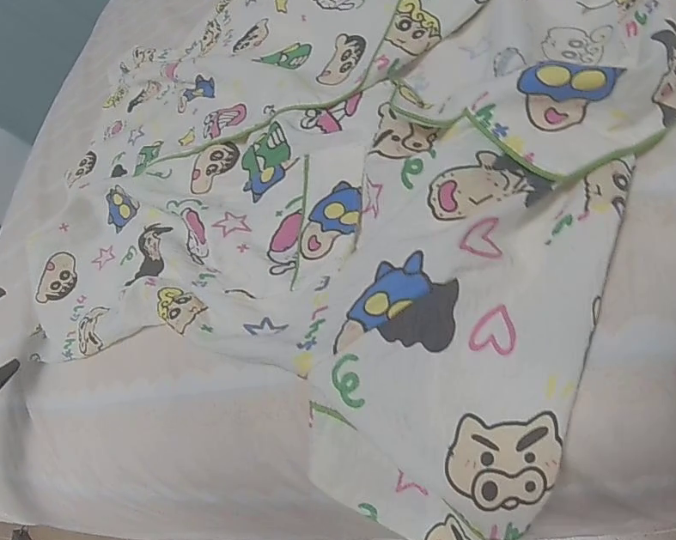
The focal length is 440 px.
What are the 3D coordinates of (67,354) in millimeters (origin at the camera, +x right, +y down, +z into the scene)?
(-241, 62, 371)

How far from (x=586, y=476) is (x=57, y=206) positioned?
25.64 inches

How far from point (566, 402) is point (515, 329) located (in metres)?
0.037

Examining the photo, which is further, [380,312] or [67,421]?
[67,421]

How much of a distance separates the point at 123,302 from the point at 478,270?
283 millimetres

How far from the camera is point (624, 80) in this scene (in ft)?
0.597

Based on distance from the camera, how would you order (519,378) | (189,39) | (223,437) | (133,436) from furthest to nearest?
(189,39)
(133,436)
(223,437)
(519,378)

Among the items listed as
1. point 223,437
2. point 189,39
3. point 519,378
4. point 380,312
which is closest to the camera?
point 519,378

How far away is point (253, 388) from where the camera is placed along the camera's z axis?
0.247 m

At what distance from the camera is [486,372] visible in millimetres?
169

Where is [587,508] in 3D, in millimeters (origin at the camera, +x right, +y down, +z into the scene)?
(111, 104, 158)

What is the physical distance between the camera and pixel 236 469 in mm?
249

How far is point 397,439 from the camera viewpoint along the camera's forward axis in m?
0.175

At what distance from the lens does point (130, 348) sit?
0.322 m

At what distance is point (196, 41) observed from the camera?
500 mm

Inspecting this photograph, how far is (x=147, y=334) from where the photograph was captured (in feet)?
1.038

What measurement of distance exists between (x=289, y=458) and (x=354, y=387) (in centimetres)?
6.7

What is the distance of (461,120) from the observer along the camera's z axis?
0.223 meters

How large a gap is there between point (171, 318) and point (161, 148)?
204mm

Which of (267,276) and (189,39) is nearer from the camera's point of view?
(267,276)

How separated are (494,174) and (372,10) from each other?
0.205m

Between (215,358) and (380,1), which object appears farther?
(380,1)

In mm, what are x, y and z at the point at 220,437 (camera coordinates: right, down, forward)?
(-74, 96, 256)
